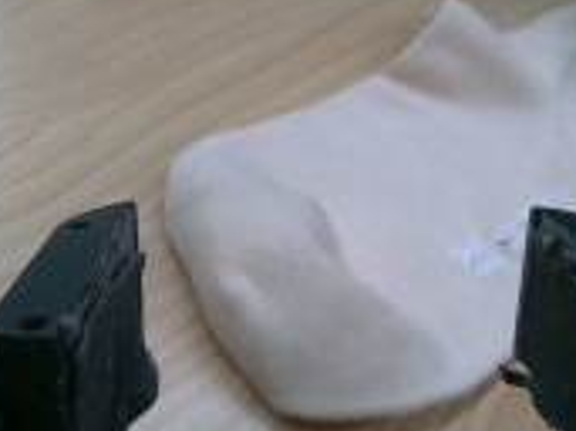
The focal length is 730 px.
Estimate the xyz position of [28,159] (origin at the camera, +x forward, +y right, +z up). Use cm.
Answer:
(17.2, -6.2, 1.3)

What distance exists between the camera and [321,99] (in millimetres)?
209

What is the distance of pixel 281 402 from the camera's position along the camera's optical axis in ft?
0.457

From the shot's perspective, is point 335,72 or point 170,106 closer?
point 170,106

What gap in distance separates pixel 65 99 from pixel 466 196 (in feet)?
0.350

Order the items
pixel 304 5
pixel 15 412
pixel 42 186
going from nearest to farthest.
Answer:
pixel 15 412 → pixel 42 186 → pixel 304 5

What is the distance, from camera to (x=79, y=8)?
0.220m

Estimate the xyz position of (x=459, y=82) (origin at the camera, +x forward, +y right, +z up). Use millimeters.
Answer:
(223, 51, 40)

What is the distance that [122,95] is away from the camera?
19.5 cm

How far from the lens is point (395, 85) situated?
0.220m

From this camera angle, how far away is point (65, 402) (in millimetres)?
71

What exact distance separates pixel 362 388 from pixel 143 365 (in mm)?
58

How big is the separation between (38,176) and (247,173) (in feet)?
0.160

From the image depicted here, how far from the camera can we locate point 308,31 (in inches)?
9.18

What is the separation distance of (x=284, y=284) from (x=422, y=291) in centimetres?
3.6

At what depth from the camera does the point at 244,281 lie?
0.148 meters

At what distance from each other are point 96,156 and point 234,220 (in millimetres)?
44

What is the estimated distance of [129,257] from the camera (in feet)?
0.313

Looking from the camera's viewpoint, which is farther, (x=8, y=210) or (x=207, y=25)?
(x=207, y=25)

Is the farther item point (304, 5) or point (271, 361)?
point (304, 5)

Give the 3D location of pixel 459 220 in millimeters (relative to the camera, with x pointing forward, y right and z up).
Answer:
(184, 42, -1)

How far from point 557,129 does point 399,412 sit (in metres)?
0.111

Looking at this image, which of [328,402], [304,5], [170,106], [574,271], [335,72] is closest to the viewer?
[574,271]
